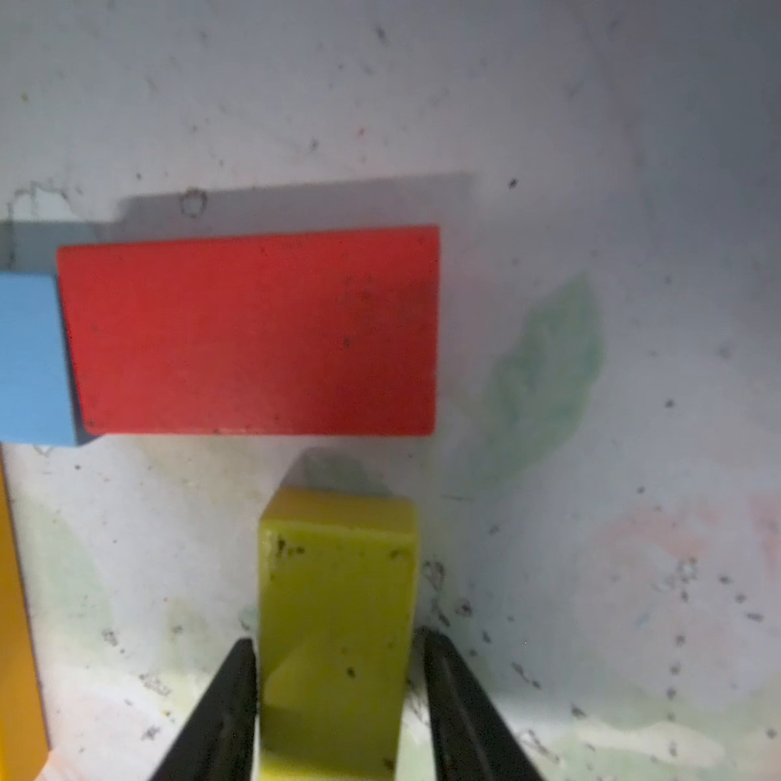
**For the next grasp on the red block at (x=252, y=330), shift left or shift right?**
left

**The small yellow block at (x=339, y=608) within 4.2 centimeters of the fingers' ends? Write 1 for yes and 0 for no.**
1

